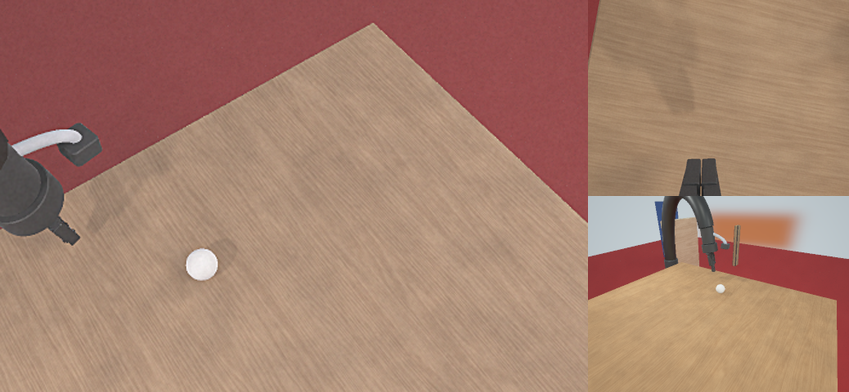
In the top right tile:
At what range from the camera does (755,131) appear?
0.552 feet

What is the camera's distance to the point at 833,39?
0.164 meters

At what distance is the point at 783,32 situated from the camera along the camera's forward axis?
0.526 feet

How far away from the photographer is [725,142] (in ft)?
0.549

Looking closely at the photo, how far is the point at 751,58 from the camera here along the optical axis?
0.161 m

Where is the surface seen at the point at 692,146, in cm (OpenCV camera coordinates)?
(-2.0, 3.6, 16.5)

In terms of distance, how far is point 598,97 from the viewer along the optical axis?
0.154 m

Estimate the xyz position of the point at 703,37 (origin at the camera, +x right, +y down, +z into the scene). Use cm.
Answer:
(-1.1, -4.5, 15.5)

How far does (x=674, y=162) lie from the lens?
0.166 metres

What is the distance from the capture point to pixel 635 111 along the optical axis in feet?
0.519

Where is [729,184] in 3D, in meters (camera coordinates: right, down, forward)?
(0.008, 0.067, 0.172)

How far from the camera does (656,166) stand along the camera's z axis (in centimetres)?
16.5

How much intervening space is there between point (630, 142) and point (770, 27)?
0.135m
